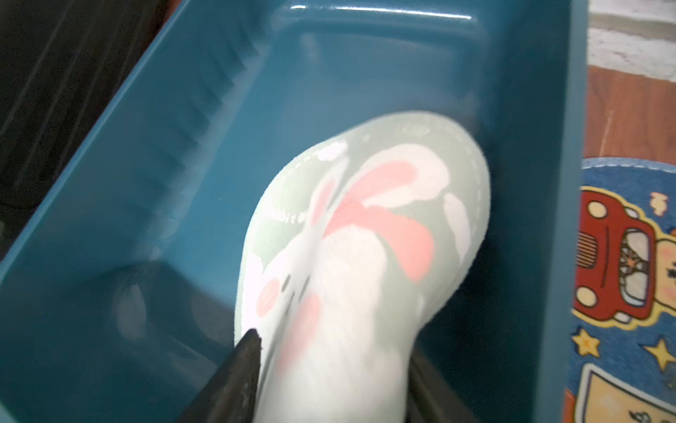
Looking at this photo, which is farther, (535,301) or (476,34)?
(476,34)

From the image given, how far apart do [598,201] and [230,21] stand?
11.98 inches

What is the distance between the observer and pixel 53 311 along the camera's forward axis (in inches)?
5.60

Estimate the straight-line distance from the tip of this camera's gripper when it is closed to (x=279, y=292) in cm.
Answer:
4.3

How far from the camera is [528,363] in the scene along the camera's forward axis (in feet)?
0.263

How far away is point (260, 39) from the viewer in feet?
0.769

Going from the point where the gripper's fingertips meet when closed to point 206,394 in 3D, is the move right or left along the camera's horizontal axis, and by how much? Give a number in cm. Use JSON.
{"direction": "left", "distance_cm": 3.4}

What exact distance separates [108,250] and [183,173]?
7.4 centimetres

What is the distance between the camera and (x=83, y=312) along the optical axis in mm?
156

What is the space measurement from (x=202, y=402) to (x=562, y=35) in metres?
0.197

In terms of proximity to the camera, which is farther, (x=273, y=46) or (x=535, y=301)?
(x=273, y=46)

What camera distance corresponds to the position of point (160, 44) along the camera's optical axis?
169 millimetres

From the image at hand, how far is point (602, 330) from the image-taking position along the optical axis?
0.126 meters

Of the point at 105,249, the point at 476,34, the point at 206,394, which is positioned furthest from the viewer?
the point at 476,34

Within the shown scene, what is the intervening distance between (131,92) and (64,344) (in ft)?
0.499

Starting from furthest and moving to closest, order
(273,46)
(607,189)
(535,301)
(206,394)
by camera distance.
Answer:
(273,46)
(607,189)
(535,301)
(206,394)

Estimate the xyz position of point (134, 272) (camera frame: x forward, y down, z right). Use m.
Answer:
(0.183, 0.046, -0.149)

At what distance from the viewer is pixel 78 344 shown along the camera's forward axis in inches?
5.68

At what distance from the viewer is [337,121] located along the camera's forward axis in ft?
0.637

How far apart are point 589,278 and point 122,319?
302mm

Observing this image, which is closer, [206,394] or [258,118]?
[206,394]

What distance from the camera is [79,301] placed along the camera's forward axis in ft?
0.510

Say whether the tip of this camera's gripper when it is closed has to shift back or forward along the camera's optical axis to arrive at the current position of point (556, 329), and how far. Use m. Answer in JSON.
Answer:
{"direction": "back", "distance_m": 0.019}

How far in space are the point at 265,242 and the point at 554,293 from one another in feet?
0.458

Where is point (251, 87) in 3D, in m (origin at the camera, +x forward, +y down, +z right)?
(0.221, -0.105, -0.071)

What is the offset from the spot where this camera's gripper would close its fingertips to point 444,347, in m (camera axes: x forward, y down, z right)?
(0.041, 0.024, 0.067)

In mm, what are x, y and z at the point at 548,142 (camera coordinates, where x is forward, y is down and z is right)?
(103, -26, 96)
